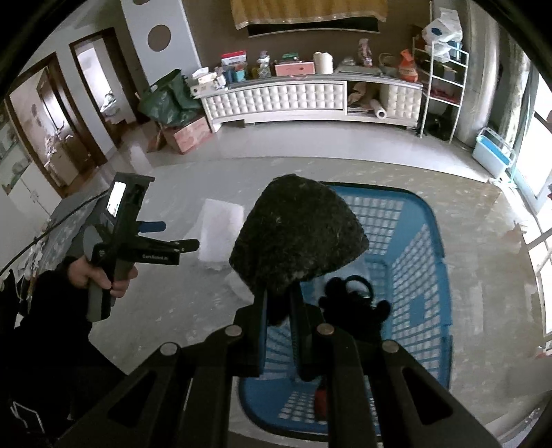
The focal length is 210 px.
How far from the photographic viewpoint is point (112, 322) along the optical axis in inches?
11.72

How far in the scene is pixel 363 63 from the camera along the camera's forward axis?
1.018 m

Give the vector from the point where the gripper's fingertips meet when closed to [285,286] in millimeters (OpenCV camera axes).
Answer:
(3, -10, -26)

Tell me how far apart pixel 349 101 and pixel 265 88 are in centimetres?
64.6

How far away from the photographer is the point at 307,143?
1.286 metres

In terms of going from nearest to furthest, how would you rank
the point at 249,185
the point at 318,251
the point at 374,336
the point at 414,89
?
1. the point at 318,251
2. the point at 374,336
3. the point at 249,185
4. the point at 414,89

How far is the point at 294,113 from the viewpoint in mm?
1395

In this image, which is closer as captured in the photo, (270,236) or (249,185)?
(270,236)

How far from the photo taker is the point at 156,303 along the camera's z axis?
31.3cm

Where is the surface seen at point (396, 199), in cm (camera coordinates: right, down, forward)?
(14.4, -4.3, 22.5)

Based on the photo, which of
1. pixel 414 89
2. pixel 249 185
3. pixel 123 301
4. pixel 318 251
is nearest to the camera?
pixel 318 251

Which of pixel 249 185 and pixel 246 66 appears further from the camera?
pixel 246 66

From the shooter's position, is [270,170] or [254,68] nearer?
[270,170]

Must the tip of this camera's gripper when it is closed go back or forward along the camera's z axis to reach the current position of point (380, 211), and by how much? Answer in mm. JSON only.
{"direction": "forward", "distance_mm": 116}

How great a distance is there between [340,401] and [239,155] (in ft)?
4.717

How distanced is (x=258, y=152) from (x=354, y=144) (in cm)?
63.9

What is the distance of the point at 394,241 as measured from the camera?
0.890 ft

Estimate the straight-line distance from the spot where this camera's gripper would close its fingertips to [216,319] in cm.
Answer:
20.2

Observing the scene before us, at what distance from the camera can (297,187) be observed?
0.118m

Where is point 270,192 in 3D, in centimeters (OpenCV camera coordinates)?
(-0.4, -2.5, 12.2)

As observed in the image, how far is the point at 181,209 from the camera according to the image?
17.62 inches

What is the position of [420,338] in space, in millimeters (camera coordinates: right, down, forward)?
(155, 113, 168)

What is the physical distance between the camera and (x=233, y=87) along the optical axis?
1267mm

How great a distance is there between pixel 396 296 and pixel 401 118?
5.164ft

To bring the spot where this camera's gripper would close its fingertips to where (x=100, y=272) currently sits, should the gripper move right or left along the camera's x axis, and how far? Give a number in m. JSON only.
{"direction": "left", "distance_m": 0.196}

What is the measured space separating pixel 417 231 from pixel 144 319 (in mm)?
447
